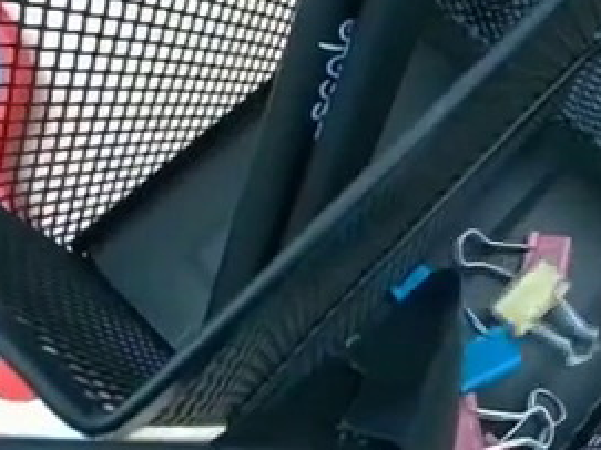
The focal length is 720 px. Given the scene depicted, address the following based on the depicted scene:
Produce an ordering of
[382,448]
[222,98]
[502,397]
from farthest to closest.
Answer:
[222,98], [502,397], [382,448]

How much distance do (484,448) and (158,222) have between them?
3.63 inches

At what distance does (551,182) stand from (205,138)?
88mm

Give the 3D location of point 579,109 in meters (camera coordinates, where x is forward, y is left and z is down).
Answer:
(0.172, -0.071, -0.029)

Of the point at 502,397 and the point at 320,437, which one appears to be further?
the point at 502,397

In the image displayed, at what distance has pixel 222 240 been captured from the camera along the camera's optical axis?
180mm

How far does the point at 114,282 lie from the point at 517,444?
9.9 cm

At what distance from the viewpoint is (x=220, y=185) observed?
185mm

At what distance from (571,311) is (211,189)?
9.2cm

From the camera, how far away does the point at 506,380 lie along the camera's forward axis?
16.2 cm

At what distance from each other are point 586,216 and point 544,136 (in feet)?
0.079

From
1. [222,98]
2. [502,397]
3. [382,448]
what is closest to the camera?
[382,448]

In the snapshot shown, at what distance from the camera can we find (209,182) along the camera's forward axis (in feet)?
0.607

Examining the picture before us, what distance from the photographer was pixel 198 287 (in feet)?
0.579

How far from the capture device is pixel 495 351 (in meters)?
0.161

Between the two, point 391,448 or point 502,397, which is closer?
point 391,448

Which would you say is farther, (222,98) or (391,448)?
(222,98)

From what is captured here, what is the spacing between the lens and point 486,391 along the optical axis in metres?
0.161

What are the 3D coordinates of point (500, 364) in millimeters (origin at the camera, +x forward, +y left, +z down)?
(160, -45, 32)

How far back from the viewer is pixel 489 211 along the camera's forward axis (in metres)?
0.174

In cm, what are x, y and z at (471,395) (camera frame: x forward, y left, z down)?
(15.9, -3.8, 3.8)

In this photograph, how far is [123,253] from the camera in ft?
0.593
